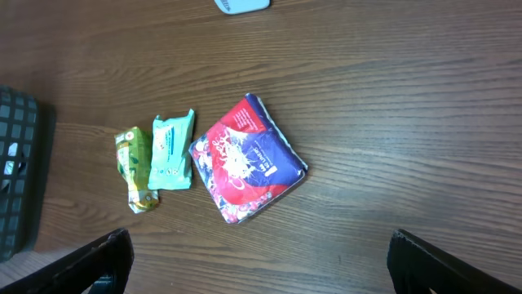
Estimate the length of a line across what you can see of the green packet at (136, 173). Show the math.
Actual span ≈ 14.0 cm
Opposite edges: (131, 129), (141, 211)
Span in pixels = √((141 - 131)² + (211 - 129)²) = 83 px
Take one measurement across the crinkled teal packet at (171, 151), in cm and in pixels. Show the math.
Actual span ≈ 11.5 cm
Opposite edges: (169, 189), (173, 119)
Span in pixels = √((173 - 169)² + (189 - 119)²) = 70 px
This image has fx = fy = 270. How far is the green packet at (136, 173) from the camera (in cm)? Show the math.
Distance = focal length · actual span / span in pixels = 270 · 14.0 / 83 = 45.5 cm
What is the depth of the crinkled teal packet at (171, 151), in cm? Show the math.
Distance = focal length · actual span / span in pixels = 270 · 11.5 / 70 = 44.4 cm
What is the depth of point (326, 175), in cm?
35.5
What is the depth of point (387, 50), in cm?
34.6
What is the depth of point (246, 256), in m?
0.383
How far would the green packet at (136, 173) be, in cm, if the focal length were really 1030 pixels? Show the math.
Distance = focal length · actual span / span in pixels = 1030 · 14.0 / 83 = 173.7 cm
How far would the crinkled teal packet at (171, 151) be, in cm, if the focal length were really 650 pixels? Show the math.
Distance = focal length · actual span / span in pixels = 650 · 11.5 / 70 = 106.8 cm
